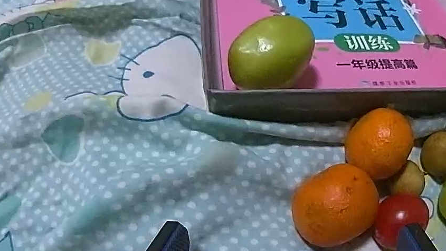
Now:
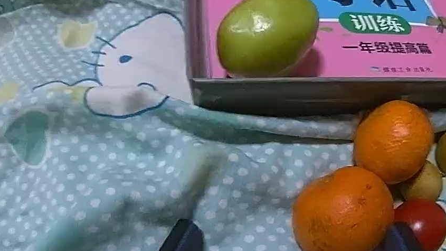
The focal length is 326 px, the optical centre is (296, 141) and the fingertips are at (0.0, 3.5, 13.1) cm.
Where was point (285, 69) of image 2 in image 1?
[285, 83]
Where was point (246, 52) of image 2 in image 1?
[252, 68]
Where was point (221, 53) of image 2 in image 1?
[231, 69]
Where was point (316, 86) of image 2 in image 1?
[313, 97]
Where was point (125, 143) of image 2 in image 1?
[150, 143]
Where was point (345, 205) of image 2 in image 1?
[335, 193]
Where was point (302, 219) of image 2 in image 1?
[299, 206]
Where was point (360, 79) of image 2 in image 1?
[352, 90]
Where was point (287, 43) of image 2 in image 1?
[287, 61]
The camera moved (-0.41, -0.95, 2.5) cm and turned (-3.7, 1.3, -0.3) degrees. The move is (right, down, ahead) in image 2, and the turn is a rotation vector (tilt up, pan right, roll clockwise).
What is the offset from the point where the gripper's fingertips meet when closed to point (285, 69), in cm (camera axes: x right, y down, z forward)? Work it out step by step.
Same point in image 1: (285, 83)
Lens distortion: small
Corrected for the turn = (285, 83) rotated by (3.7, -1.3, 0.3) degrees = (278, 61)
Parallax in y = 61 - 69 = -8 px, too small to triangulate
Estimated depth ~ 13.8 cm
Right of the camera = (x - centre x) * depth / focal length = (285 - 296) * 13.8 / 326 = -0.5 cm
Down from the camera = (y - centre y) * depth / focal length = (69 - 141) * 13.8 / 326 = -3.0 cm
From the fingertips = (right, down, depth) - fingertips = (-0.5, -3.0, 13.8) - (0.0, 3.5, 13.1) = (-0.5, -6.5, 0.7) cm
Between the fingers? no
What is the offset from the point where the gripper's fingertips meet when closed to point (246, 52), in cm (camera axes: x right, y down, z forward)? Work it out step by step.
Same point in image 1: (252, 68)
Lens distortion: small
Corrected for the turn = (252, 68) rotated by (3.7, -1.3, 0.3) degrees = (244, 45)
Parallax in y = 45 - 52 = -7 px, too small to triangulate
Estimated depth ~ 12.7 cm
Right of the camera = (x - centre x) * depth / focal length = (246 - 296) * 12.7 / 326 = -1.9 cm
Down from the camera = (y - centre y) * depth / focal length = (52 - 141) * 12.7 / 326 = -3.5 cm
From the fingertips = (right, down, depth) - fingertips = (-1.9, -3.5, 12.7) - (0.0, 3.5, 13.1) = (-1.9, -7.0, -0.4) cm
Between the fingers? no
